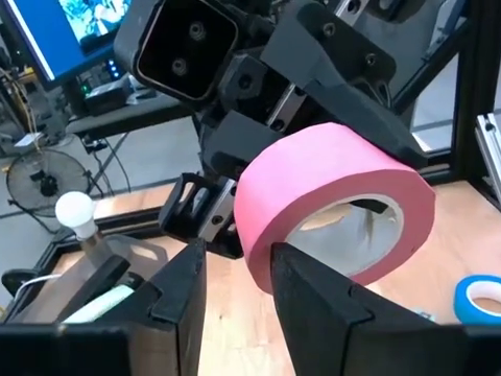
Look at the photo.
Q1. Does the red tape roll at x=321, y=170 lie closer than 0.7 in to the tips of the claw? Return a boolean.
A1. false

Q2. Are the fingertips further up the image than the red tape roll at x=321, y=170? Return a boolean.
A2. false

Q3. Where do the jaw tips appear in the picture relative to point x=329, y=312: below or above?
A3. above

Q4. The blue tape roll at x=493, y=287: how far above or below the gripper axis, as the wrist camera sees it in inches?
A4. 6.1 down

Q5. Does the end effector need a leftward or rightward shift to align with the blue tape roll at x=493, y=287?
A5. right

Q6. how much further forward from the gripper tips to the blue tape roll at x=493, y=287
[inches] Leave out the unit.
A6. 7.6

